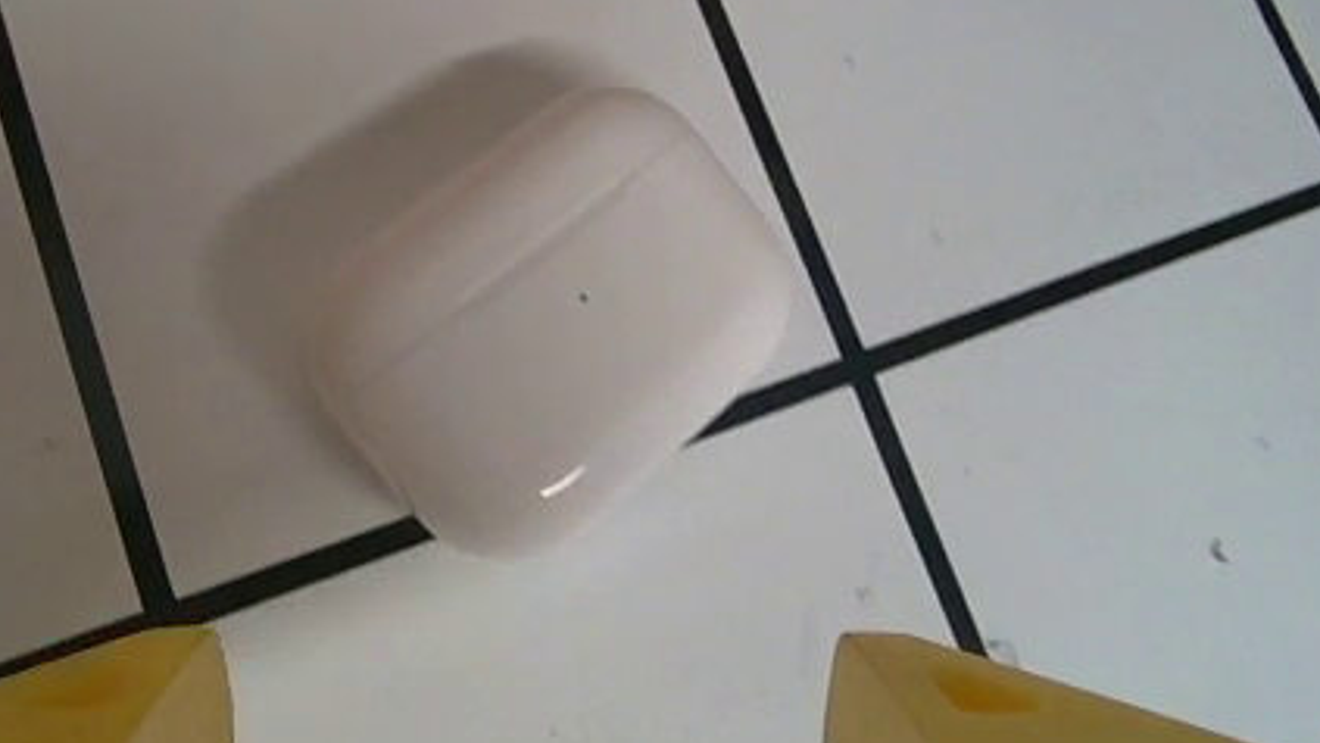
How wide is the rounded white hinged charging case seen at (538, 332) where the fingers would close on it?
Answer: 2.3 inches
